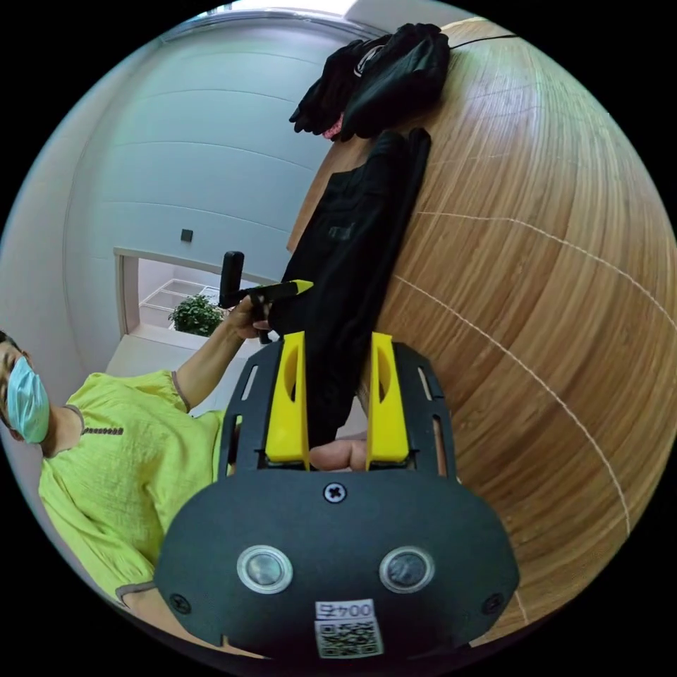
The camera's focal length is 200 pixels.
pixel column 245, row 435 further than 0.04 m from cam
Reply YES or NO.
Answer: YES
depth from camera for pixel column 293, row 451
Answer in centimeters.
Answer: Roughly 6.1 cm
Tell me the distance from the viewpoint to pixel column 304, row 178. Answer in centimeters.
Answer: Roughly 121.9 cm
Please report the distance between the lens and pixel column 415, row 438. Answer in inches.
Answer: Roughly 2.5 in
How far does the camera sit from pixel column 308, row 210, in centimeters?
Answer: Roughly 82.2 cm
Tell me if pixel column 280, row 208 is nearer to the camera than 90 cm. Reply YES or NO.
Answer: NO
